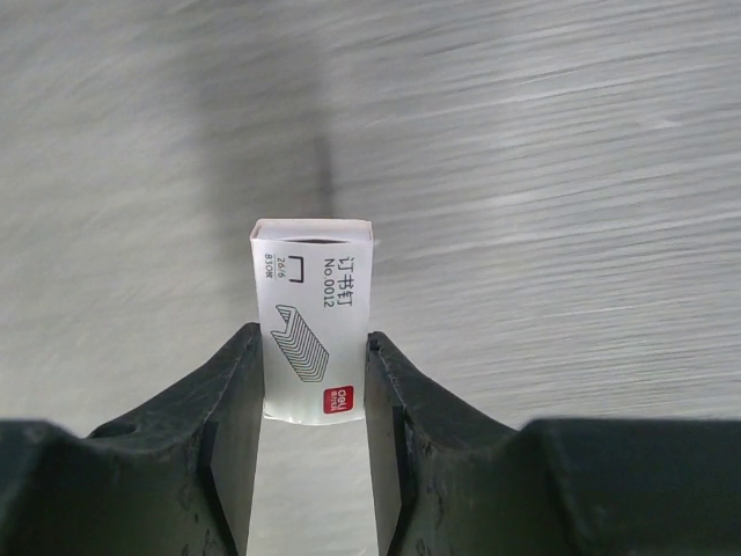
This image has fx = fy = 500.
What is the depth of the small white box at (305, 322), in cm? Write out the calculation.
Real size ~ 2.8 cm
Edge pixels: (261, 322), (368, 322)
Size in pixels = 368 - 261 = 107 px
Depth = focal length * real size / size in pixels = 500 * 2.8 / 107 = 13.1 cm
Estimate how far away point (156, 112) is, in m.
0.153
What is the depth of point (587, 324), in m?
0.181
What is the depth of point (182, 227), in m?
0.170
